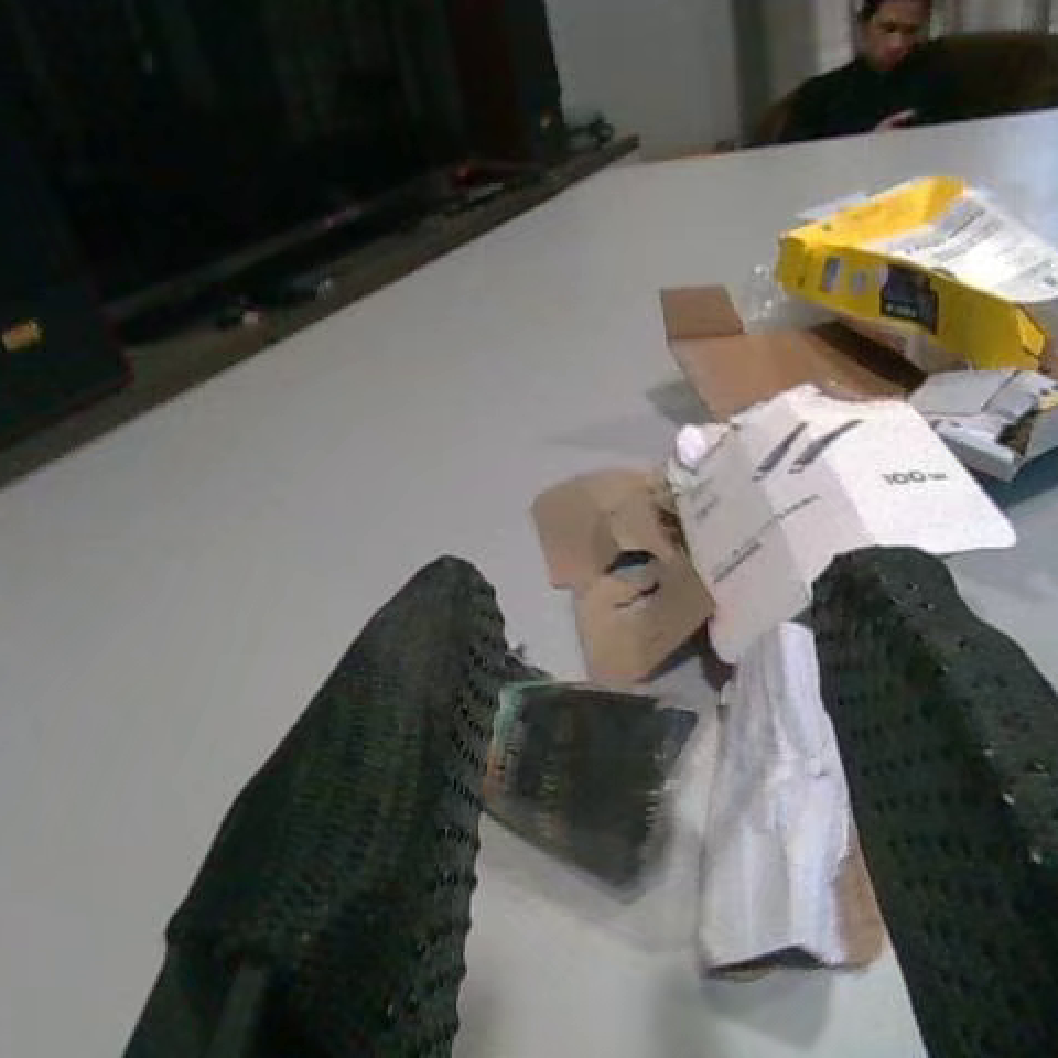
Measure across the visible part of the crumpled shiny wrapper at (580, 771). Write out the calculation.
Physical size ≈ 4.5 cm
Edges: (557, 855), (603, 689)
Size in the image = √((603 - 557)² + (855 - 689)²) = 172 px
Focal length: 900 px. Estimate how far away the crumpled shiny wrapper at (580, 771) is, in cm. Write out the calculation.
Distance from the camera = focal length × physical size / size in the image = 900 × 4.5 / 172 = 23.5 cm
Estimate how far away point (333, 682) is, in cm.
7.5
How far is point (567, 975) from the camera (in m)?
0.215
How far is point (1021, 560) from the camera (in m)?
0.321
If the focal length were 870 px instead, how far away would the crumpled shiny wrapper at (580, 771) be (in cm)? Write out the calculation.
Distance from the camera = focal length × physical size / size in the image = 870 × 4.5 / 172 = 22.8 cm
